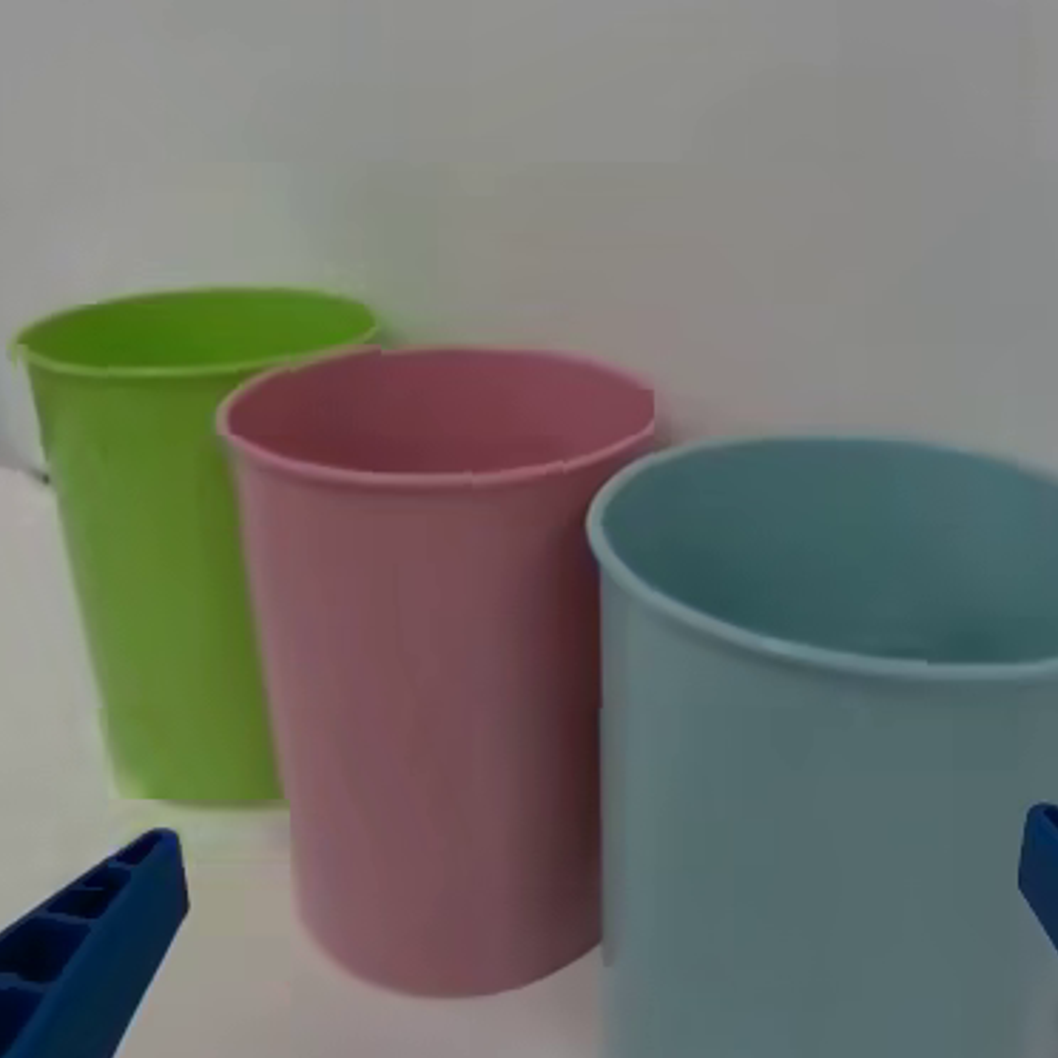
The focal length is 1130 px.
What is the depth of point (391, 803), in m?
0.402
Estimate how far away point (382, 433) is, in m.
0.484
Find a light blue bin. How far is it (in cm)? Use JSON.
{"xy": [829, 732], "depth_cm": 25.6}
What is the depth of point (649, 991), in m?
0.334
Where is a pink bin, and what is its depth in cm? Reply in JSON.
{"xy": [425, 598], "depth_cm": 36.4}
